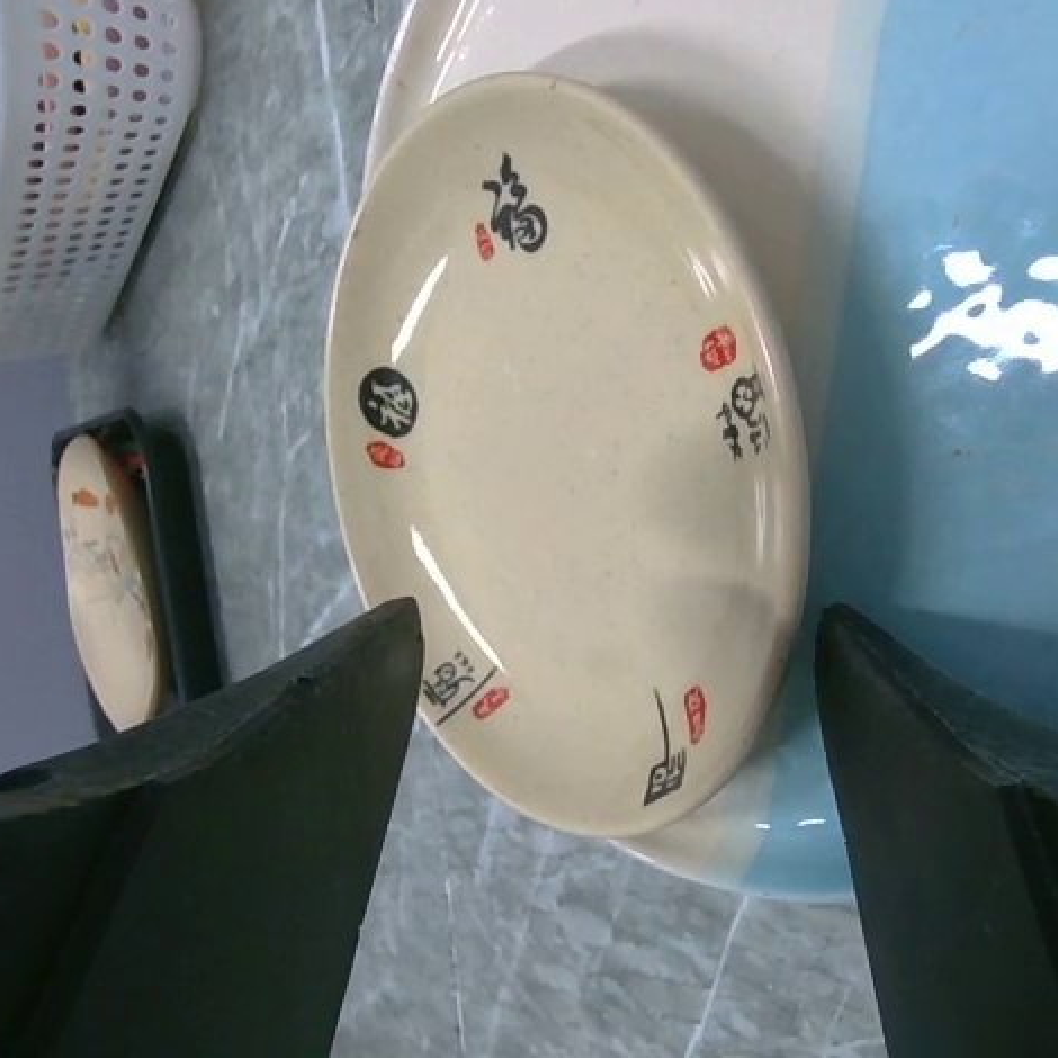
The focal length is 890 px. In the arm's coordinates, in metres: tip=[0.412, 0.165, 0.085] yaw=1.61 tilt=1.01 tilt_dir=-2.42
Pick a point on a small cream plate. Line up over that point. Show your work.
Small cream plate: pixel (566, 428)
Spot straight below the gripper: (711, 597)
Gap right in the picture ≈ -0.041 m
Gap up in the picture ≈ 0.030 m
Picture right, in the arm's axes = (cos(yaw), sin(yaw)) = (cos(1.61), sin(1.61)) = (-0.039, 0.999)
Picture up, in the arm's axes = (-sin(yaw), cos(yaw)) = (-0.999, -0.039)
Move = gap right * picture right + gap up * picture up = -0.041 * (-0.039, 0.999) + 0.030 * (-0.999, -0.039) = (-0.028, -0.042) m
Target = tip + move = (0.412, 0.165) + (-0.028, -0.042) = (0.384, 0.123) m
Length of the move = sqrt((-0.028)^2 + (-0.042)^2) = 0.050 m
Already lined up (within 0.02 m)? 0.050 >= 0.02, so no
